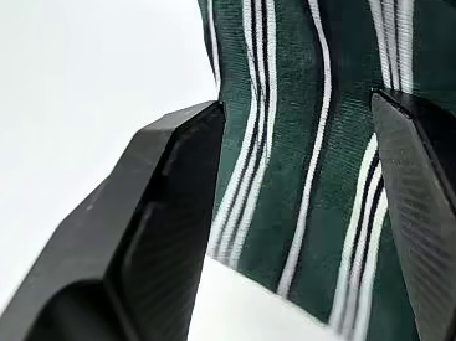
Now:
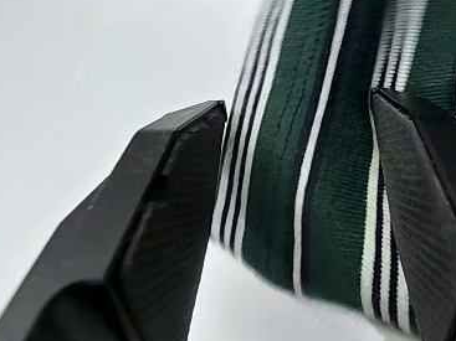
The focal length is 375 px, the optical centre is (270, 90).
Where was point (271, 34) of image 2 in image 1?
moved
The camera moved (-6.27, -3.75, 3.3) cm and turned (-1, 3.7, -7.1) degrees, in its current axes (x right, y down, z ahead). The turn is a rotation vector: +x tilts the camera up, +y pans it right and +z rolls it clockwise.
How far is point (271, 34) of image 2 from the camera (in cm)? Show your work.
Match in image 1: it moved, so can't triangulate
Estimated depth ~ 11.0 cm
